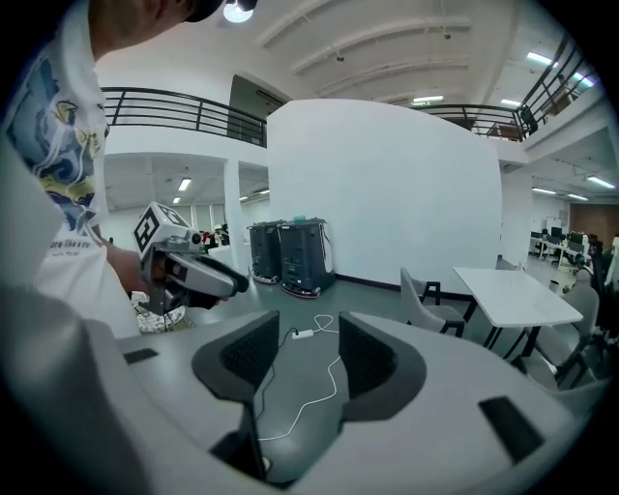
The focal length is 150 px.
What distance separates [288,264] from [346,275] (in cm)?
104.6

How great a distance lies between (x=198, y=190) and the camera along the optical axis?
14.970ft

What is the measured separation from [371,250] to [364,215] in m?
0.562

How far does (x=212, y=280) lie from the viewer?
159mm

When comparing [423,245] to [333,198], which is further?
[333,198]

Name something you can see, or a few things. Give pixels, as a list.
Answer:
- table [516, 290]
- chair [430, 304]

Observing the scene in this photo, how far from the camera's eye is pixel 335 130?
6.797 feet

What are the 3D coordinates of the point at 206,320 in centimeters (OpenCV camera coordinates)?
(-128.5, 95.8, 150.0)

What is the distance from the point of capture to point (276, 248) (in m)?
2.535

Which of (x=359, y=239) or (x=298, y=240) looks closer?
(x=298, y=240)

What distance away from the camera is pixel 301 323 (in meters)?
1.514

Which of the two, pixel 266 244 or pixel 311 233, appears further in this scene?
pixel 266 244

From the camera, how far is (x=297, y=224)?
1926mm

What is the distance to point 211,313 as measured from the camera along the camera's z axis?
164.4 cm

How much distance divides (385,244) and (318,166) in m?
1.713

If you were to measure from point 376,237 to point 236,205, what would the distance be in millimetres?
2642

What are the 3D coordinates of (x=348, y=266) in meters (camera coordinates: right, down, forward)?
(0.682, 0.371, 2.418)

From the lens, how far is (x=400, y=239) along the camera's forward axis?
185.9cm
